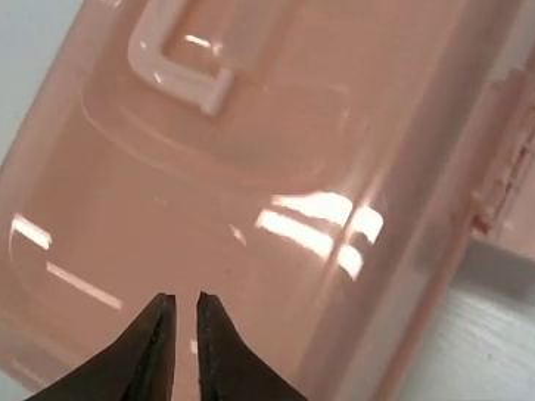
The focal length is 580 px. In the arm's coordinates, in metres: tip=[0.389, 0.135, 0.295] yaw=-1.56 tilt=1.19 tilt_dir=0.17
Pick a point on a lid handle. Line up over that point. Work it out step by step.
Lid handle: at (186, 84)
Where the gripper would land: (258, 336)
Offset right in the image: about -0.030 m
Offset up in the image: about 0.107 m
Image right, in the arm's axes = (cos(yaw), sin(yaw)) = (cos(-1.56), sin(-1.56)) = (0.011, -1.000)
Image up, in the arm's axes = (-sin(yaw), cos(yaw)) = (1.000, 0.011)
Move = offset right * image right + offset up * image up = -0.030 * (0.011, -1.000) + 0.107 * (1.000, 0.011) = (0.107, 0.031) m
Target = tip + move = (0.389, 0.135) + (0.107, 0.031) = (0.496, 0.166) m
Length of the move = sqrt(0.107^2 + 0.031^2) = 0.111 m
Lined up before the move (within 0.02 m)? 0.111 >= 0.02, so no
